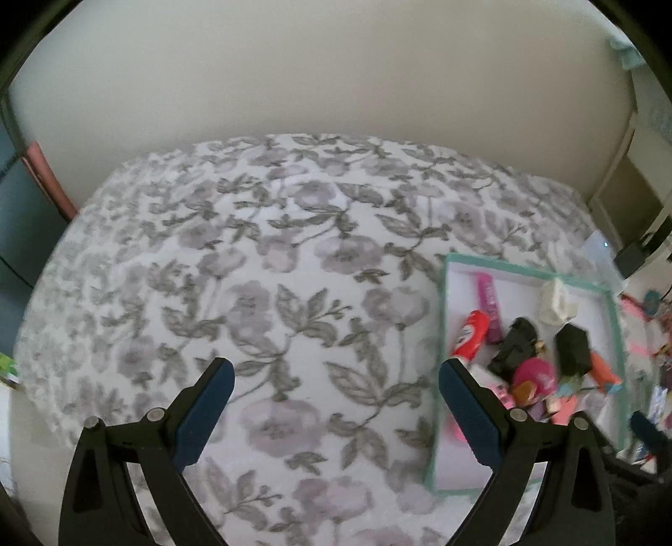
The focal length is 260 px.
Is distance camera to point (177,334) smaller than 0.17 metres?
No.
How much further from the lens than point (190,276) is point (140,190)? [metres] Just the number.
0.129
Need to know the nearer one: point (195,145) or point (309,70).
point (309,70)
Does the camera see point (260,447) at a greater distance than point (278,358)?
No.
Give the 3D distance separating point (309,70) and point (260,447). [metres] Just the number.
0.582
